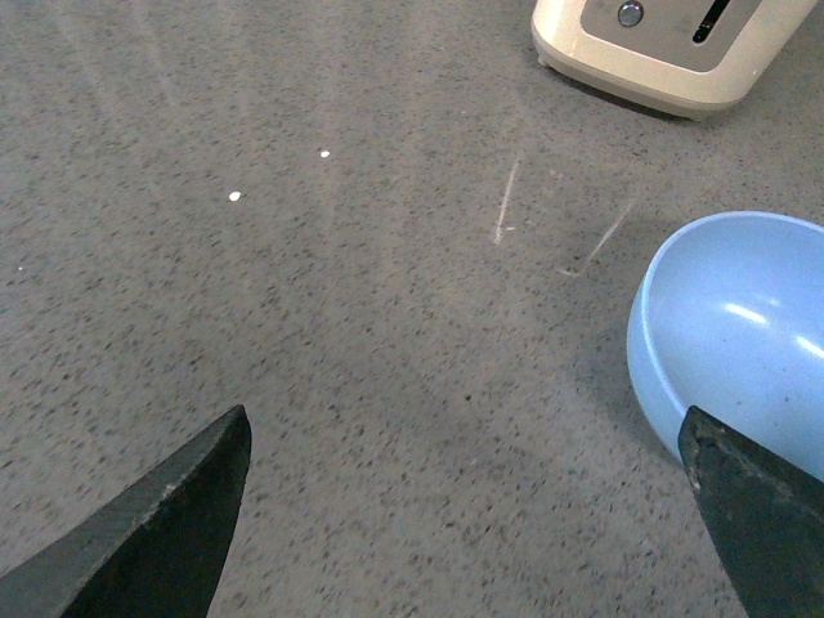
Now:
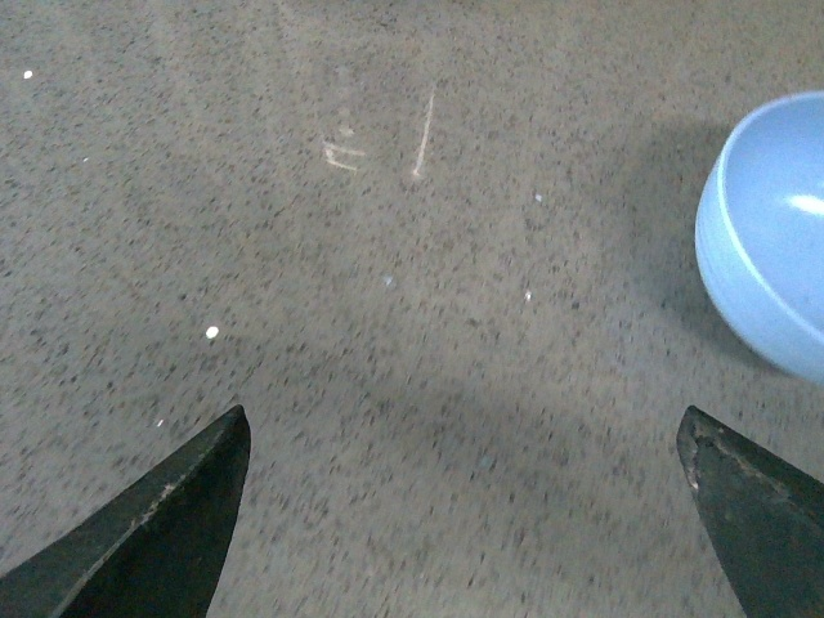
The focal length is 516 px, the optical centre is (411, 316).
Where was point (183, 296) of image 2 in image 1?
[468, 396]
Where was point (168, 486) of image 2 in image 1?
on the gripper
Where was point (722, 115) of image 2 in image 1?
out of view
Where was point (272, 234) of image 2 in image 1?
[547, 347]
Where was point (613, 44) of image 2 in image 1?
out of view
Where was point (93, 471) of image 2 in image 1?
[393, 565]
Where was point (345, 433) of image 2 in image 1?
[633, 572]
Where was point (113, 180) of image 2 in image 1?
[395, 265]
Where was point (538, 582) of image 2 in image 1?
out of view
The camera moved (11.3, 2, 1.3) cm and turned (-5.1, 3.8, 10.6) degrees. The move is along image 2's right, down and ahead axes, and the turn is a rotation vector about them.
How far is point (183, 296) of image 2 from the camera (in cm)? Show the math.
Same point in image 1: (468, 396)
Lens distortion: small
With the camera's turn undone = (468, 396) rotated by (5.1, -3.8, -10.6) degrees = (443, 341)
Parallax in x = 443 − 183 = 260 px
Pixels from centre = 443 − 411 = 32 px
Depth = (focal length × move right − pixels from centre × move ahead) ÷ parallax = (516 × 11.3 − 32 × 1.3) ÷ 260 = (5830.8 − 41.6) ÷ 260 = 5789.2 ÷ 260 = 22.3 cm
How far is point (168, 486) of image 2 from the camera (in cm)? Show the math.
Same point in image 1: it moves with the camera, so can't triangulate
Depth by eye ≈ 7.5 cm
